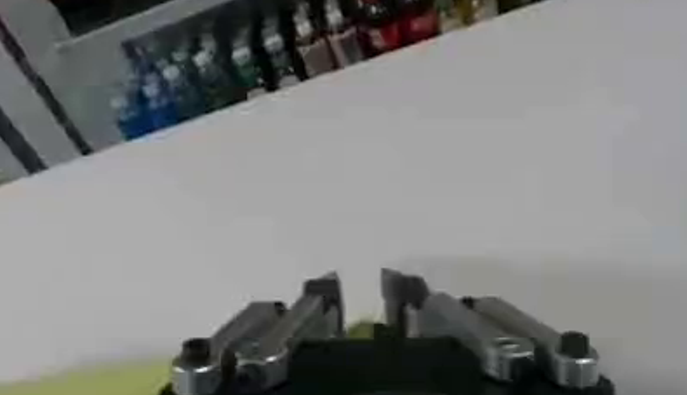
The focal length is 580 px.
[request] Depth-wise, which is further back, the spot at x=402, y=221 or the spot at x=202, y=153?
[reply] the spot at x=202, y=153
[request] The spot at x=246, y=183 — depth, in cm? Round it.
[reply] 38 cm
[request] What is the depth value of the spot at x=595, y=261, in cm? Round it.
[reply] 23 cm
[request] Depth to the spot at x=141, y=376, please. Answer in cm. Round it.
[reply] 27 cm
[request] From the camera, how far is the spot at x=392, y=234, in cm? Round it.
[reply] 29 cm
